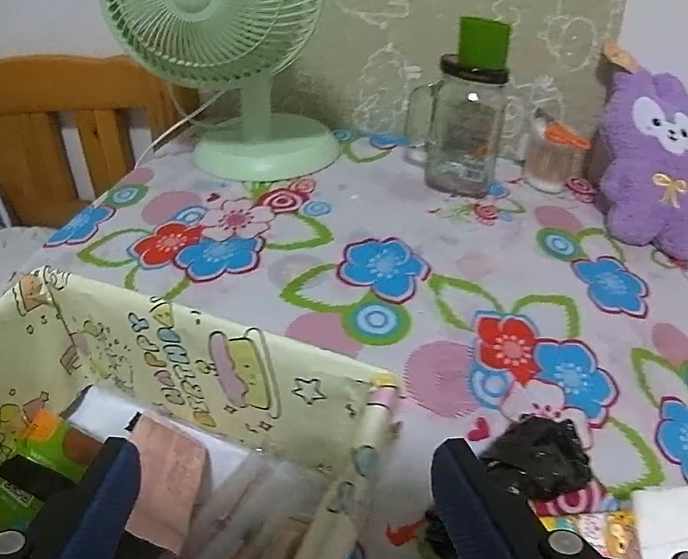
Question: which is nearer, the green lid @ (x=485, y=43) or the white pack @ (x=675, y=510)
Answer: white pack

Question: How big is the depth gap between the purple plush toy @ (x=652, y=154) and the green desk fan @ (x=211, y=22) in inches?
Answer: 2.7

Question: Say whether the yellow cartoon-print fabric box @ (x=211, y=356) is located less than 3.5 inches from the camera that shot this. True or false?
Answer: False.

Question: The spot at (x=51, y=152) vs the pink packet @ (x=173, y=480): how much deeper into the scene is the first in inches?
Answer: 22.0

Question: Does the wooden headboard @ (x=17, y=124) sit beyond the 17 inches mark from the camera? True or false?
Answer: True.

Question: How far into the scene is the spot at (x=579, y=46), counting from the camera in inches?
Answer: 19.3

